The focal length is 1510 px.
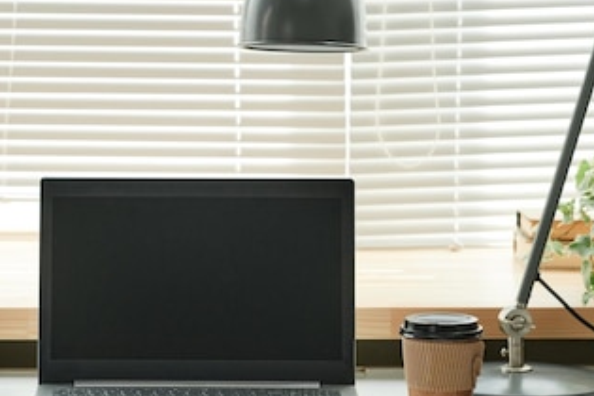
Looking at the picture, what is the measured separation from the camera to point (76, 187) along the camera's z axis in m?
2.02

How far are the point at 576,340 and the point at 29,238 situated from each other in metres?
1.02

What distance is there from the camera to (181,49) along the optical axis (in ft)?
8.42

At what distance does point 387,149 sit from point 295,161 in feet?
0.52

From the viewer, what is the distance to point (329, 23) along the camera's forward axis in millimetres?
1912

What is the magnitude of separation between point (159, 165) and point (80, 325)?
60 cm

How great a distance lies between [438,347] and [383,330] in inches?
16.2

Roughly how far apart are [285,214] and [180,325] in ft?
0.68

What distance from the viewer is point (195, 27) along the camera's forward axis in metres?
2.56

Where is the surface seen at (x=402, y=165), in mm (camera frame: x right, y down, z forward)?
(178, -56, 2582)

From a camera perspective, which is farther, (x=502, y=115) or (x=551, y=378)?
(x=502, y=115)

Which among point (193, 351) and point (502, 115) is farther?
point (502, 115)

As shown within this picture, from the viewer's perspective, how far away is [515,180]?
2.60 metres

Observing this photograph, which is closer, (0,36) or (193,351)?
(193,351)

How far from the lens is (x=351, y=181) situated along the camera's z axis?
2.04 metres

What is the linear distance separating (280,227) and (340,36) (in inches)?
11.2

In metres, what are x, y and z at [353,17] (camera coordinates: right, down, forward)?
(0.07, -0.23, 1.94)

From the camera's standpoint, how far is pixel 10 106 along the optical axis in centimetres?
255

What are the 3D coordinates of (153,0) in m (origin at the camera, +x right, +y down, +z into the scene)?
(-0.24, -0.34, 2.56)

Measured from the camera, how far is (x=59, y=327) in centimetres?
202

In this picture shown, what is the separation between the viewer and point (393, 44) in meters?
2.59
